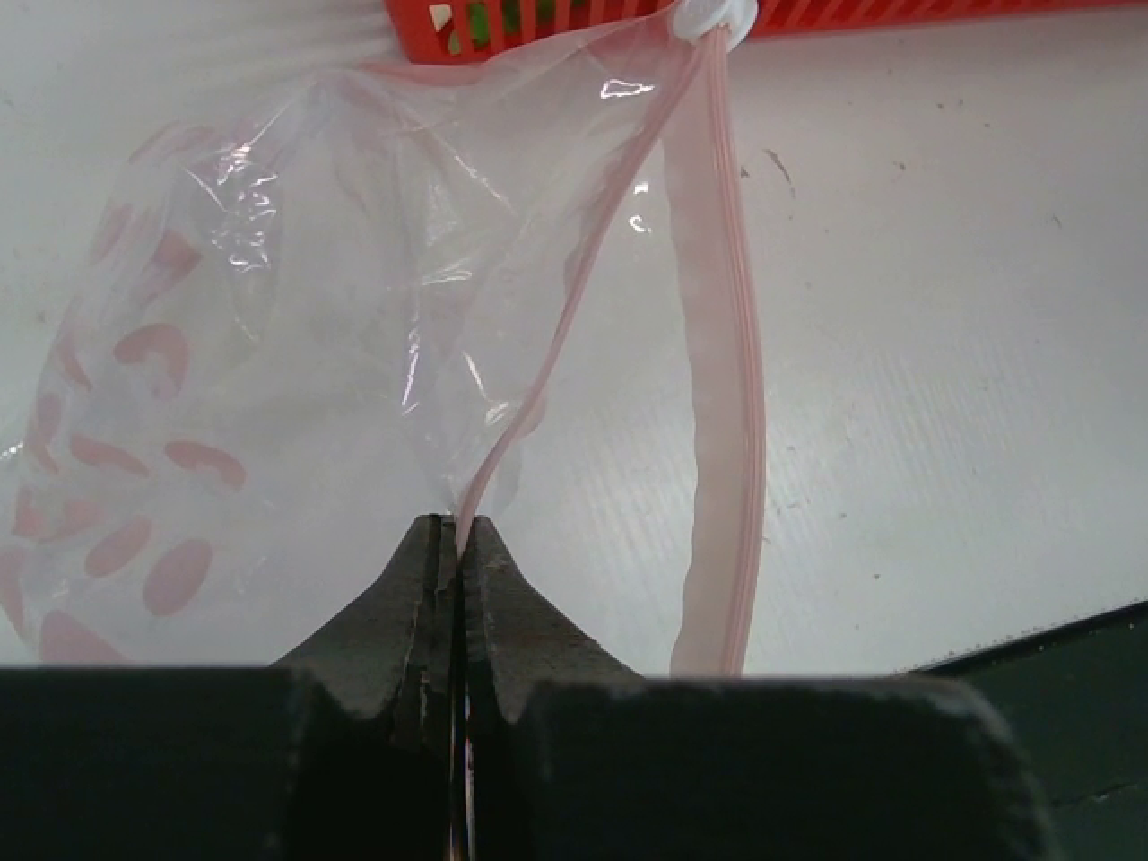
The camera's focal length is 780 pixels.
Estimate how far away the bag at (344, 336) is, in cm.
36.1
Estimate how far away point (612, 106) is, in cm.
35.7
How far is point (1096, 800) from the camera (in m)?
0.315
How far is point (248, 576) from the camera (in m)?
0.340
